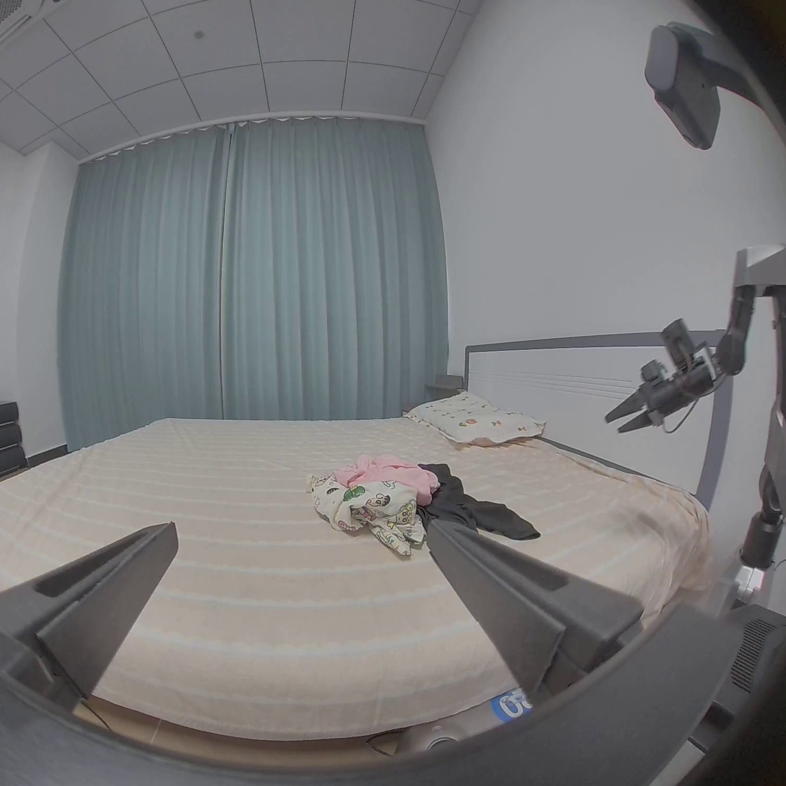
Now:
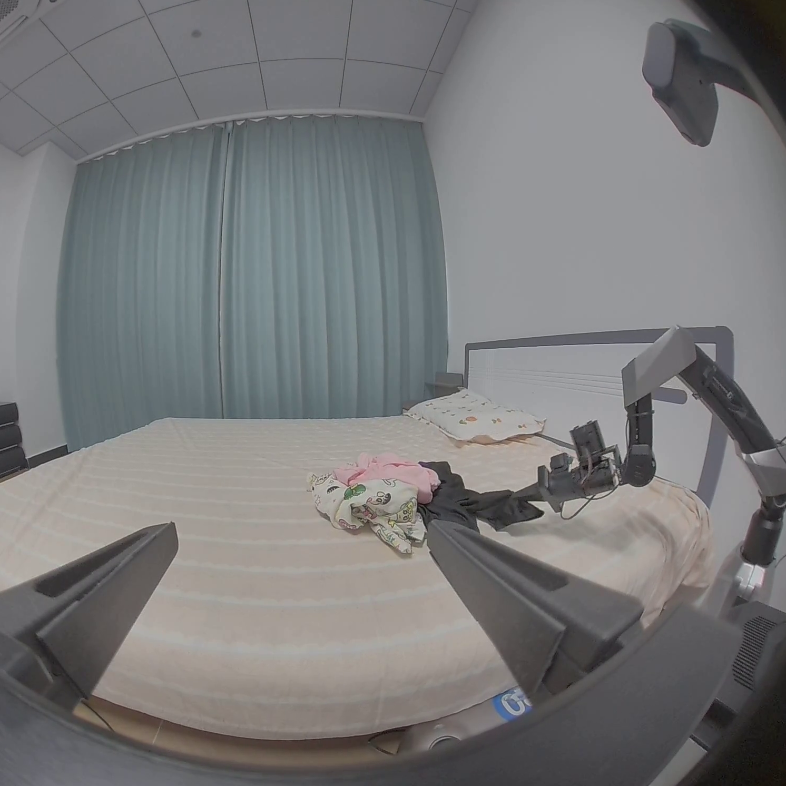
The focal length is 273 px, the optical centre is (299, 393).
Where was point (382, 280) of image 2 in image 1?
[382, 282]
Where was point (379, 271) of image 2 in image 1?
[380, 273]
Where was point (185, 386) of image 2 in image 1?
[186, 387]
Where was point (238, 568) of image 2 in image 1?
[238, 569]
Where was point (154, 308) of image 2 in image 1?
[155, 309]
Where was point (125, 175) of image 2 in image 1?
[127, 175]
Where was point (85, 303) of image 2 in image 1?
[86, 303]
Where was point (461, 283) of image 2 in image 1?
[462, 285]
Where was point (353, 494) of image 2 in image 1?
[352, 496]
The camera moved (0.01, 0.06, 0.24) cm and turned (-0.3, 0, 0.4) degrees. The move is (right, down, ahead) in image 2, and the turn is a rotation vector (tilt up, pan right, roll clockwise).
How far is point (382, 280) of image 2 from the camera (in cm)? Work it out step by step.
Same point in image 1: (382, 282)
Lens distortion: too large to triangulate
Estimated depth ≈ 186.5 cm
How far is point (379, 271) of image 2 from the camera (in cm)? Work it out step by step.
Same point in image 1: (380, 273)
Lens distortion: too large to triangulate
Estimated depth ≈ 185.2 cm
